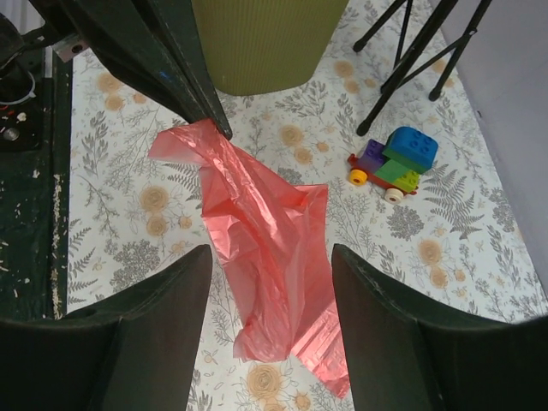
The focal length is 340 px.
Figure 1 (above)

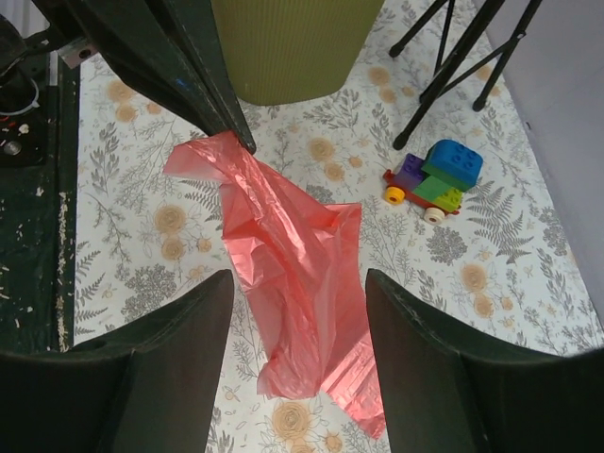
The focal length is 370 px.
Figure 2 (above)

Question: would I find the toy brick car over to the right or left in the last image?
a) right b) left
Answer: a) right

